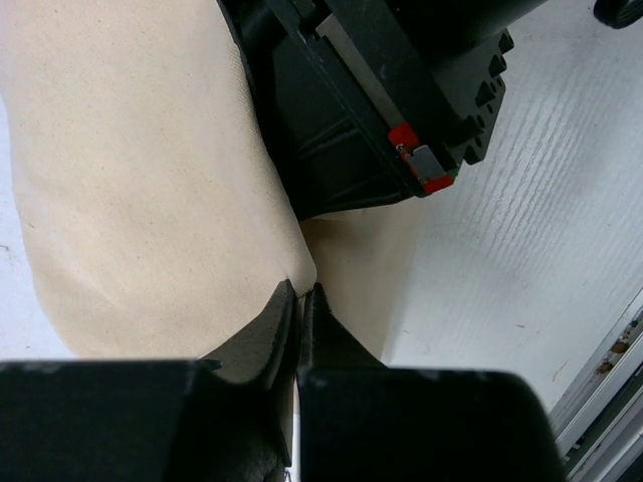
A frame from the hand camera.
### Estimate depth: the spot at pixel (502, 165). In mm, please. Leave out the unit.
201

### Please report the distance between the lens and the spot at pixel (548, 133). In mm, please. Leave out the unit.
191

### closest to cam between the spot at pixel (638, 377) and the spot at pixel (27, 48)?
spot at pixel (27, 48)

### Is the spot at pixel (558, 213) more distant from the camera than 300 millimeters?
no

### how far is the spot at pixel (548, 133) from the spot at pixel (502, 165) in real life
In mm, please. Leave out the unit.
25

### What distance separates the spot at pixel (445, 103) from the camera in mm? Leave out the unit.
89

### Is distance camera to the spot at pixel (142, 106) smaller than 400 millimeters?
yes

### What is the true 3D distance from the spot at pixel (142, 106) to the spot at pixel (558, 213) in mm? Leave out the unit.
212

